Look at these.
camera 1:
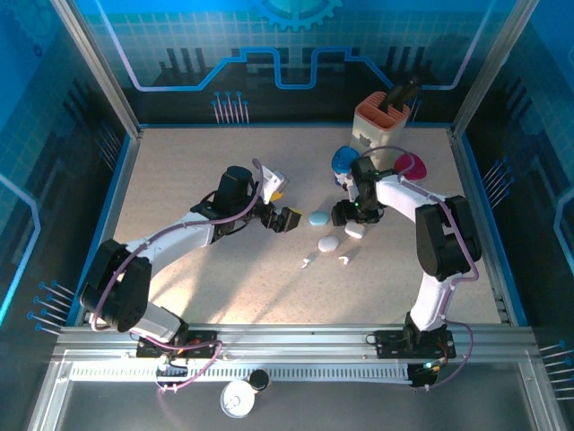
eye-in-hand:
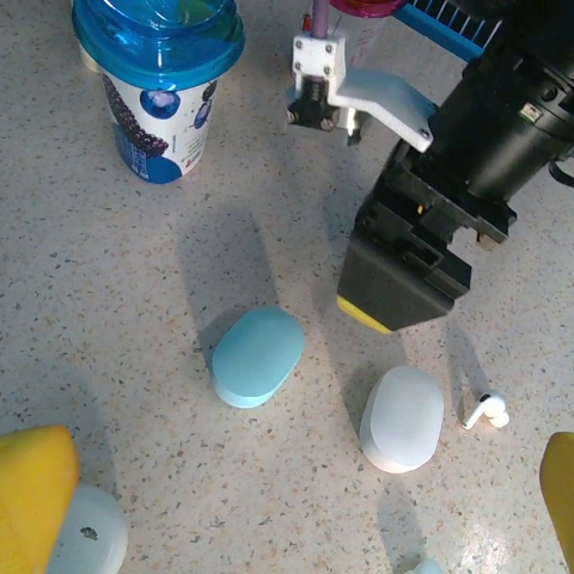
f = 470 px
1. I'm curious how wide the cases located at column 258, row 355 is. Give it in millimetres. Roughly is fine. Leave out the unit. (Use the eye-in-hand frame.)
42
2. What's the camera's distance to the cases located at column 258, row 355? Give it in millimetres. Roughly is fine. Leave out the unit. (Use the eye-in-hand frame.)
249
